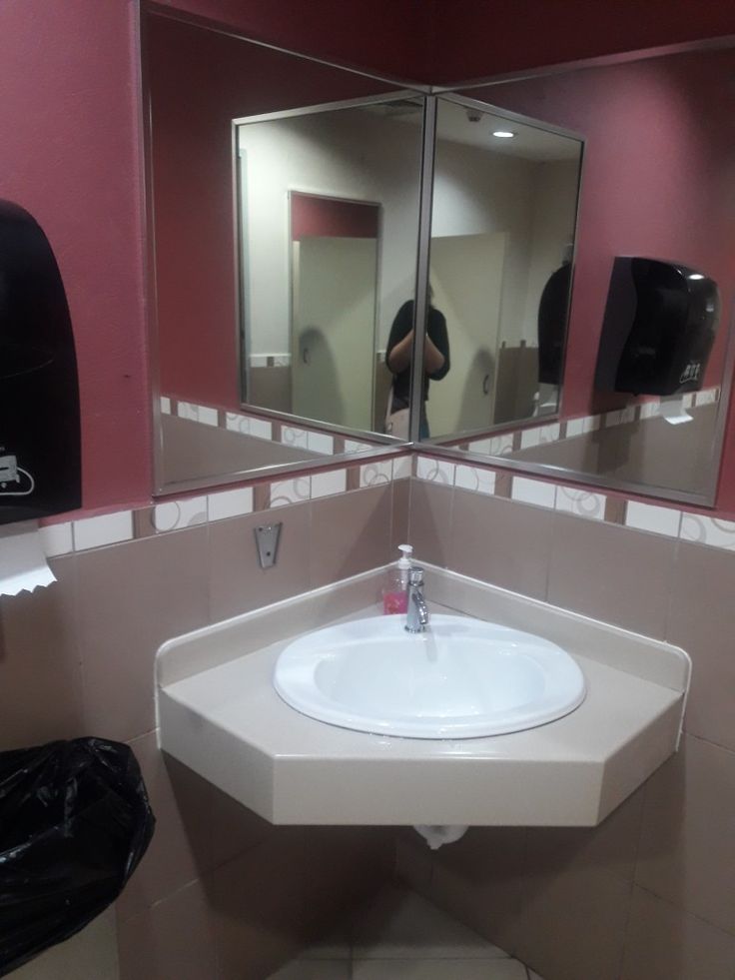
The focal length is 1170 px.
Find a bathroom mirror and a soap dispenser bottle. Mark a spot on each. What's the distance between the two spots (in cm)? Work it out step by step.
Bathroom mirror: at (271, 252), depth ≈ 245.8 cm
Soap dispenser bottle: at (397, 583), depth ≈ 266.7 cm
Gap across the image ≈ 76.6 cm
Depth gap = 266.7 - 245.8 = 20.9 cm
Total distance = √(gap across the image² + depth gap²) = √(76.6² + 20.9²) = 79.4 cm
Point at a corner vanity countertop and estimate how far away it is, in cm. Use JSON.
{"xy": [408, 769], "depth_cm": 209.0}
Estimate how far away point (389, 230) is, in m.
2.67
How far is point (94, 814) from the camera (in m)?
2.02
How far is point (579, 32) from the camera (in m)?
2.35
